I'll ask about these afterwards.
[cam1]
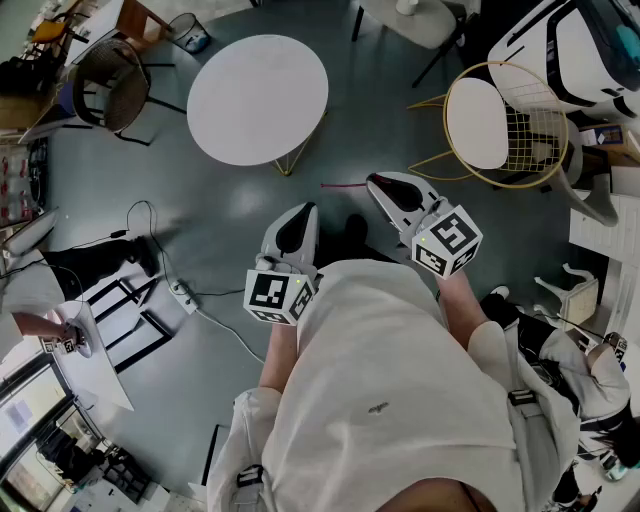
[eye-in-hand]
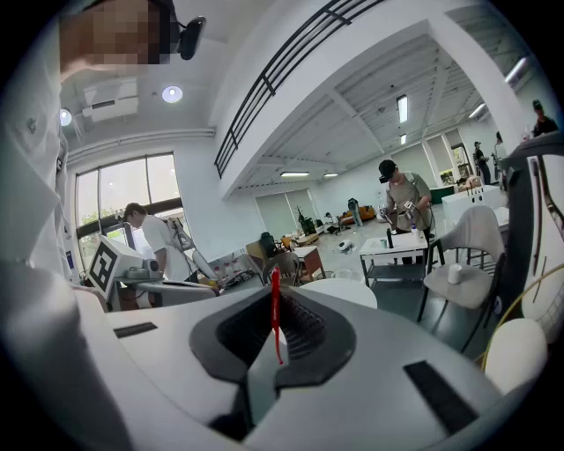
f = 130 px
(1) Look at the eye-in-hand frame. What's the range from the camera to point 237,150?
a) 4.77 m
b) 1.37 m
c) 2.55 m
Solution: c)
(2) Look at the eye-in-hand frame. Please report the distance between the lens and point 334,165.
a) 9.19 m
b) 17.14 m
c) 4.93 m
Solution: c)
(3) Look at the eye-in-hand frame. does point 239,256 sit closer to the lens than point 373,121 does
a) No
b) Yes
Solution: a)
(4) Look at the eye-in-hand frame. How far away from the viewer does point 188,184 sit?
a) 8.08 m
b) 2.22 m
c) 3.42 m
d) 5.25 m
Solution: c)
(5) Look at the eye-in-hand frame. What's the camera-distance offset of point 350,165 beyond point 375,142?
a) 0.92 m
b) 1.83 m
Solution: b)
